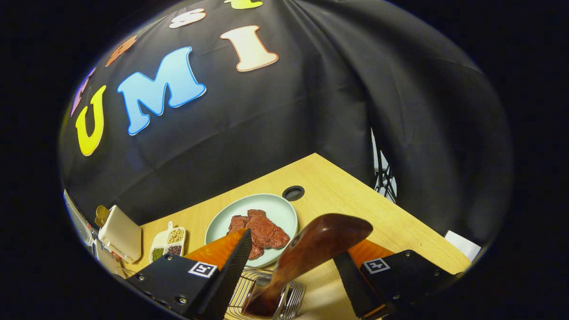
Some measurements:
The estimated depth of point <174, 174> from the camera is forty-seven centimetres.
Looking at point <261, 230> and point <231, 81>, the one further back is point <231, 81>.
The depth of point <192, 236> is twenty-nine centimetres.
The estimated depth of point <302, 88> from the camera is fifty-five centimetres.
For point <398, 125> versus point <202, 194>, the deeper object is point <202, 194>.
In the real scene, point <202, 194> and point <174, 174> are separated by fourteen centimetres, point to point.
Going straight from point <398, 125> to point <192, 236> covers seventy-two centimetres.
